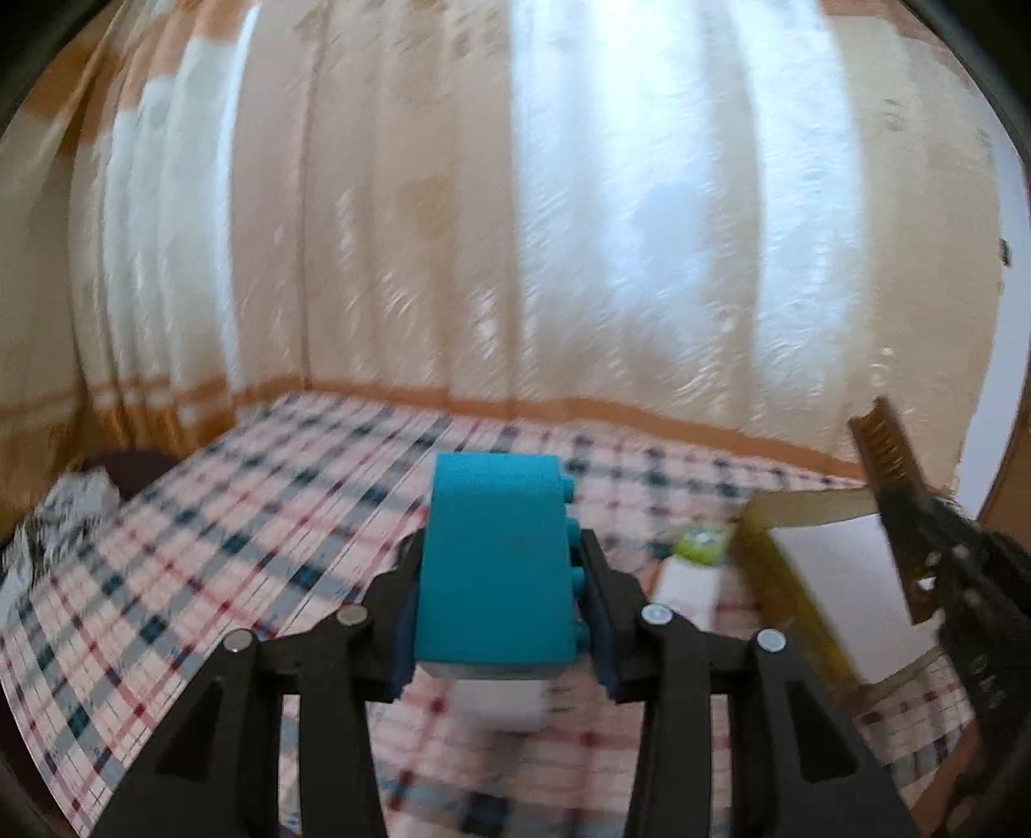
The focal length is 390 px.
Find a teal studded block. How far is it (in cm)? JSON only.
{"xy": [493, 561], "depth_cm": 9.5}
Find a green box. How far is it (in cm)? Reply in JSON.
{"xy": [700, 539], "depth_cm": 26.8}
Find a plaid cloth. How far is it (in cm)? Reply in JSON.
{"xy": [258, 548], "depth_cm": 26.7}
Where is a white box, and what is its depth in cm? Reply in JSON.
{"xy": [687, 590], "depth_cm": 22.9}
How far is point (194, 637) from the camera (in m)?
0.180
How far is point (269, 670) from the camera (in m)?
0.060
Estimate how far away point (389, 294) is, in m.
0.446
